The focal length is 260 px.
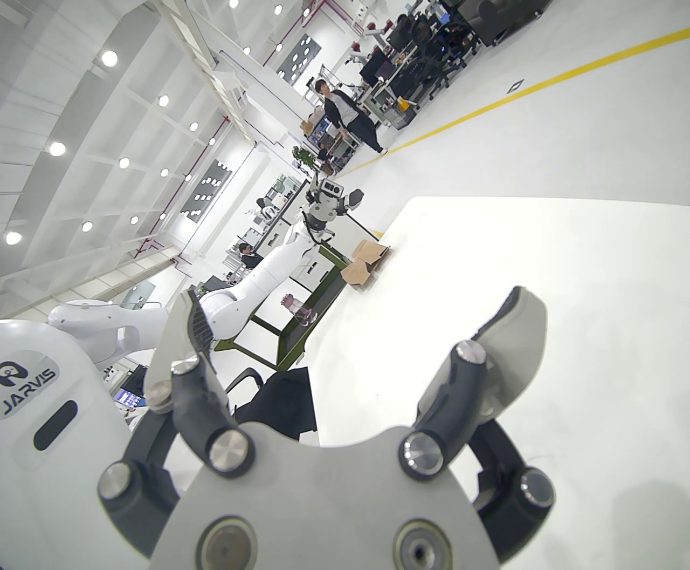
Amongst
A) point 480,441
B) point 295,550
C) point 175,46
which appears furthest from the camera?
point 175,46

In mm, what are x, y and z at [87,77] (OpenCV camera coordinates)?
(-3899, -2997, 3540)

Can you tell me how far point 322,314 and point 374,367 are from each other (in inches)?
30.96

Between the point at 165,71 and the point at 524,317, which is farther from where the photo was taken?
the point at 165,71

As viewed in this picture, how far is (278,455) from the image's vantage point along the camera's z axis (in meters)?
0.06

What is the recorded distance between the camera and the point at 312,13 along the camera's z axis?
580.9 cm

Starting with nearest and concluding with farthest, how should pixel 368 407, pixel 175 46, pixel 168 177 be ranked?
pixel 368 407 → pixel 175 46 → pixel 168 177

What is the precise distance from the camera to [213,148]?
6388 mm

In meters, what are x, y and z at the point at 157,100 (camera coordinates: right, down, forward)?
(-3.526, -3.317, 4.715)

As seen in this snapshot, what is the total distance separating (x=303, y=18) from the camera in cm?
589.2

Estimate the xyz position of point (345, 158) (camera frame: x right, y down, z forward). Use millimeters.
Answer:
(137, -2608, 5887)

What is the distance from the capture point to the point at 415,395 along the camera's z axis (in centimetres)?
39.1

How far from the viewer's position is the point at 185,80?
507.4 centimetres

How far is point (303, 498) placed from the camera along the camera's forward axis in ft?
0.17

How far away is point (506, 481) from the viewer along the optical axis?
6.4cm

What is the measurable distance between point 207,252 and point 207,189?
61.02 inches

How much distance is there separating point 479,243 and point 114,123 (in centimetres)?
609.0

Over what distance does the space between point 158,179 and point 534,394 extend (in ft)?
24.24

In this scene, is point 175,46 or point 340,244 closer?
point 340,244

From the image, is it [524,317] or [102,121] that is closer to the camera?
[524,317]

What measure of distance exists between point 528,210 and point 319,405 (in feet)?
1.88

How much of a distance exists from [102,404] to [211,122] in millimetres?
7804

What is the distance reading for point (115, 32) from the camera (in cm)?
349.1
